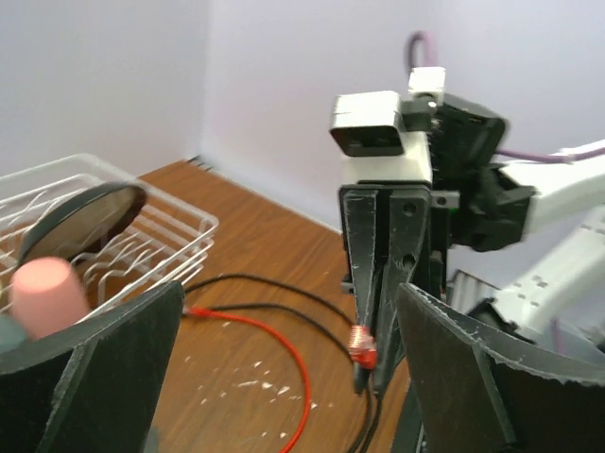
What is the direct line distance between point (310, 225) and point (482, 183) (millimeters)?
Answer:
Looks like 571 millimeters.
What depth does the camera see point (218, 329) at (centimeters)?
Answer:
Point (218, 329) sits about 55.8 centimeters away.
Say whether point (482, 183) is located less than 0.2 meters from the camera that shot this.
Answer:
no
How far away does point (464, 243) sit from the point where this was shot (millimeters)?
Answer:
I'd say 323 millimeters.
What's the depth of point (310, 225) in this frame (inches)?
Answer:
33.5 inches or so.
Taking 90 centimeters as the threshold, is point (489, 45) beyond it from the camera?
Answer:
no
